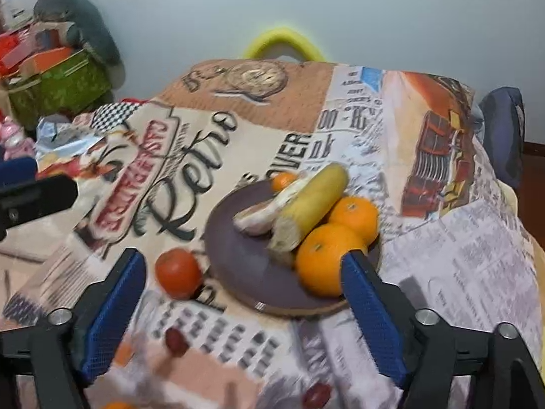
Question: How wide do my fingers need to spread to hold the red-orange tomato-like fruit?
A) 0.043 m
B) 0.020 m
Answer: A

